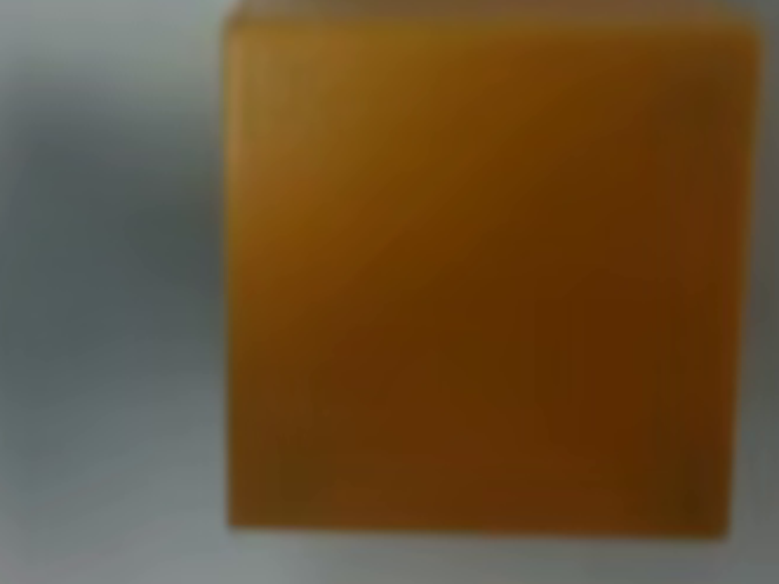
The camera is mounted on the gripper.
What three-part shift, in the hand's frame, reaches the orange cube near (488,253)? Right by 0.01 m, up by 0.02 m, back by 0.01 m
